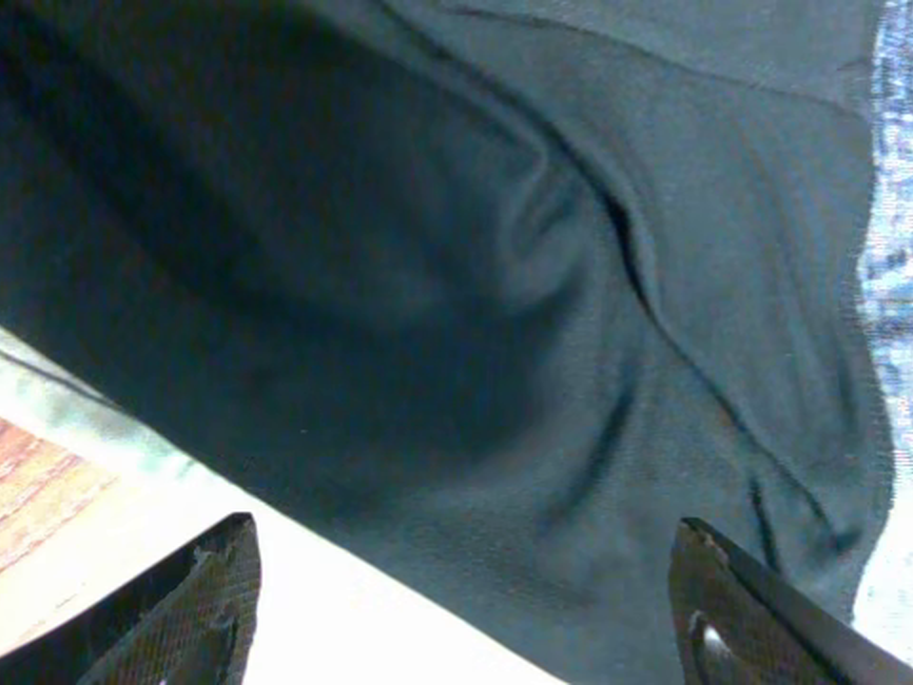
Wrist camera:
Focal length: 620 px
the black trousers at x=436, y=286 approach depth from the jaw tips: 0.061 m
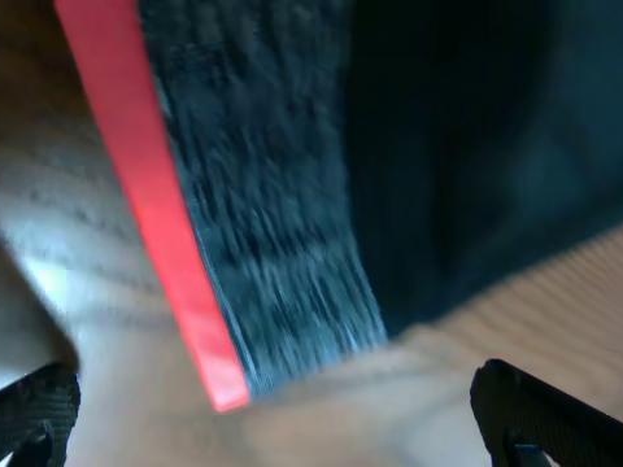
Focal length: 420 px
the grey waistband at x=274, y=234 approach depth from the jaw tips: 0.021 m
